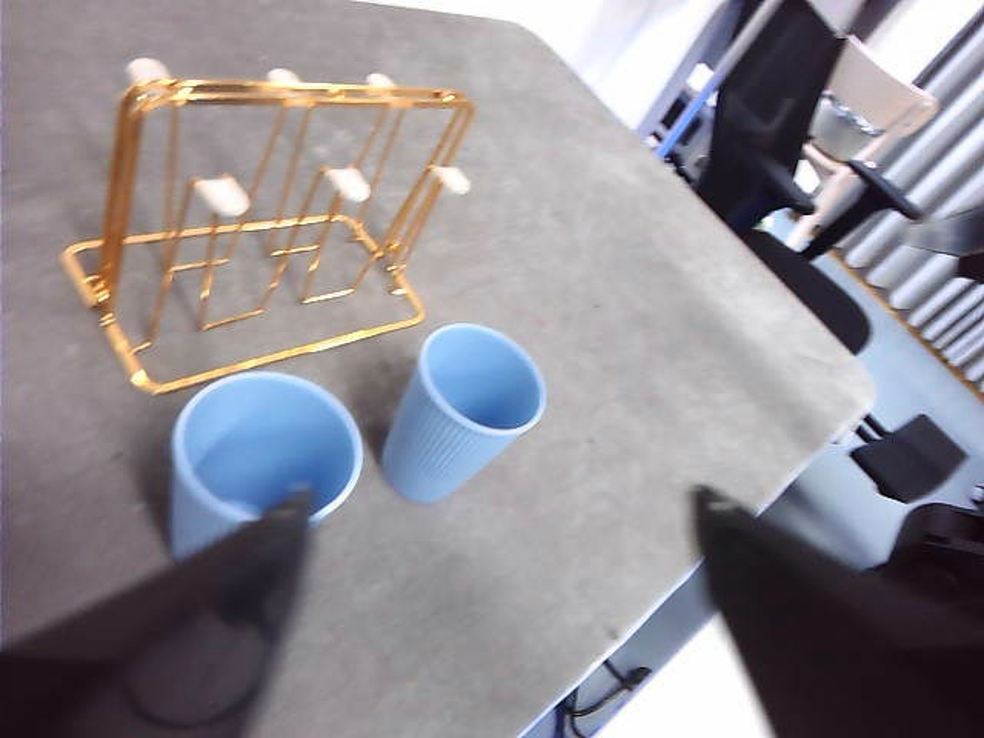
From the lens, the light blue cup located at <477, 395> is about 46.7 centimetres away.
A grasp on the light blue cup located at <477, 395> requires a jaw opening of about 7.1 centimetres.
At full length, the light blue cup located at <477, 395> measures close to 12.0 centimetres.
